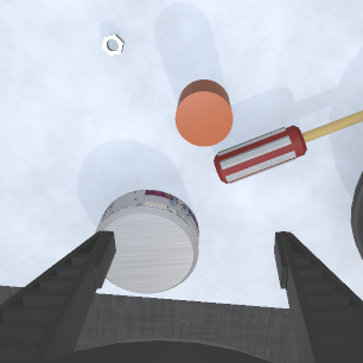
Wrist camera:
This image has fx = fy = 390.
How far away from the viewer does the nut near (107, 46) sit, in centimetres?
27.9 cm.
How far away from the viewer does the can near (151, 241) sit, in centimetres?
31.6 cm.
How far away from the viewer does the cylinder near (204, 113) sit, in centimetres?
26.3 cm.
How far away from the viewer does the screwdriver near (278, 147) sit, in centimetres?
28.5 cm.
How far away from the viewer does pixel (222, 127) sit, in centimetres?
26.7 cm.
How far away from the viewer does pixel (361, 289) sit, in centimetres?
37.3 cm.
